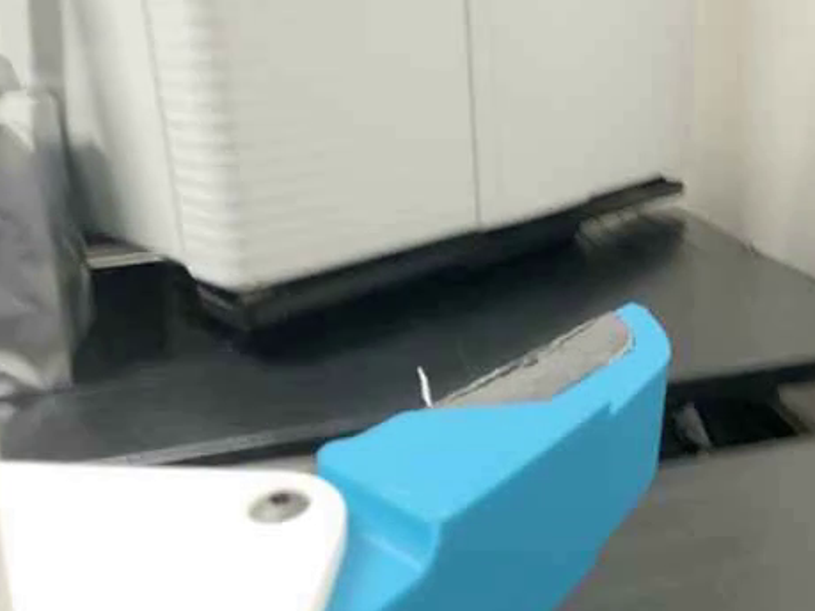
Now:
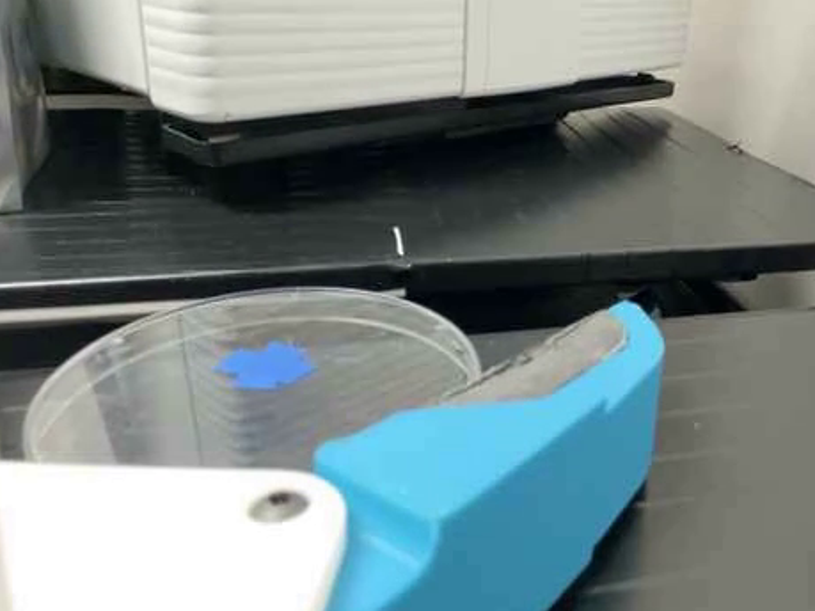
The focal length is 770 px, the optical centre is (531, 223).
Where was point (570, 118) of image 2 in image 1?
[587, 226]
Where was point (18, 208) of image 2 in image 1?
[69, 386]
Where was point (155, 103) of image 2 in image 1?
[191, 273]
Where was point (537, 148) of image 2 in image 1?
[555, 263]
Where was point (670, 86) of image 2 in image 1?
[679, 185]
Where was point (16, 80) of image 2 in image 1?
[62, 264]
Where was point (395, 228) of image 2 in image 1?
[419, 368]
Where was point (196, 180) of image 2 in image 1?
[231, 333]
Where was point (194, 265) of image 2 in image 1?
[232, 432]
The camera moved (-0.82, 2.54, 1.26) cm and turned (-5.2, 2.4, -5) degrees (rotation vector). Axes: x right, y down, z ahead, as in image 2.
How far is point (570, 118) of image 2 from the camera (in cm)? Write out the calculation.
Match in image 1: (587, 226)
Lens distortion: small
Corrected for the turn = (587, 226) rotated by (5.2, -2.4, 5) degrees = (557, 160)
Parallax in y = 160 - 118 = 42 px
Pixels from centre = 160 - 223 = -63 px
Depth = (focal length × move down - pixels from centre × move ahead) / parallax = (770 × 2.54 - (-63) × 1.26) / 42 = (1955.8 - (-79.38)) / 42 = 2035.18 / 42 = 48.5 cm
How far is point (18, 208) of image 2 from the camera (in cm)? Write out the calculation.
Match in image 1: (69, 386)
Lens distortion: too large to triangulate
Estimated depth ≈ 30.8 cm
